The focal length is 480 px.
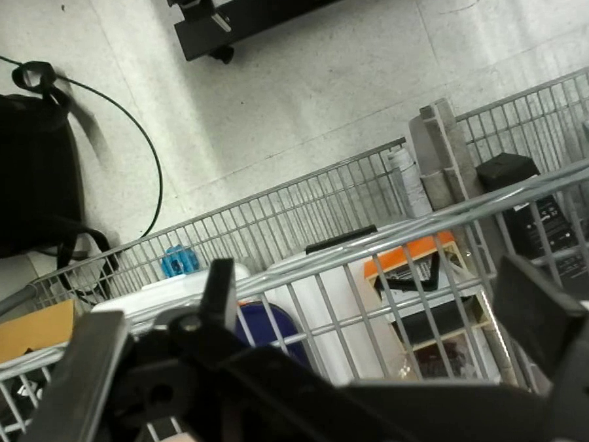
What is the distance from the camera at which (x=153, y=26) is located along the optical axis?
3.273 ft

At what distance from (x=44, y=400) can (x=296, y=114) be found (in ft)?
3.126

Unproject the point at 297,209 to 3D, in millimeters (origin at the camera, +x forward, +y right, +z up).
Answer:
(970, 5, 23)

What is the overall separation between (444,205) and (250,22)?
48.4cm

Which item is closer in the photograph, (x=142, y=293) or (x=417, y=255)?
(x=417, y=255)

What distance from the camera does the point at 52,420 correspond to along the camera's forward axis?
8.2 centimetres

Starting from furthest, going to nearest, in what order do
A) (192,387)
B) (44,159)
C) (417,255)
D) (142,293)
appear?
(44,159) → (142,293) → (417,255) → (192,387)

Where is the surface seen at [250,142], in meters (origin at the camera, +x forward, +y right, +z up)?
(1.023, -0.093, 0.168)

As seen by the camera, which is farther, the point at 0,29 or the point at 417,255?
the point at 0,29

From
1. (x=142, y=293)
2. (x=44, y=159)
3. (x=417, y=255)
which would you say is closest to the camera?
(x=417, y=255)

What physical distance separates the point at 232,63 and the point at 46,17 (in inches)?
16.27

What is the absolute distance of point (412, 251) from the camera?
68.8 cm

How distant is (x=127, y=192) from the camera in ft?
3.508

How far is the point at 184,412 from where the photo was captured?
0.114 meters

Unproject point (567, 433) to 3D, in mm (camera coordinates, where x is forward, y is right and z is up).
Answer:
(73, 41, -32)

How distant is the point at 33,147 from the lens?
85.8 cm

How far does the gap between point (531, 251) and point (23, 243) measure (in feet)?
2.871

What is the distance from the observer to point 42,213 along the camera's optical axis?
0.894 metres

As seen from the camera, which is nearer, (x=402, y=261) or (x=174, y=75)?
(x=402, y=261)

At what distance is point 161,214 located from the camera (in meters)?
1.070

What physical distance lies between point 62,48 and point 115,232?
0.413 metres

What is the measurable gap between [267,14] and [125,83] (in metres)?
0.355

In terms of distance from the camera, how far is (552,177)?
31.3 cm
